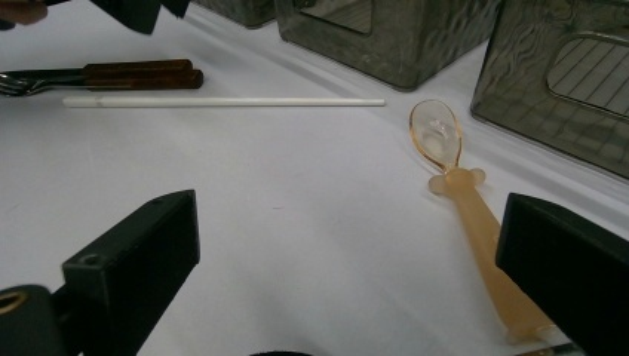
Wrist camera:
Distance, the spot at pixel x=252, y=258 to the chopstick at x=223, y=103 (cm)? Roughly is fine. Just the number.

13

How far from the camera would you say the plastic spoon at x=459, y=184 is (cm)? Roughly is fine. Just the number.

16

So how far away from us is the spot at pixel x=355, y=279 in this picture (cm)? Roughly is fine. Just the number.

14

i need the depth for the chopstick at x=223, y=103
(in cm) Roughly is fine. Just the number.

24

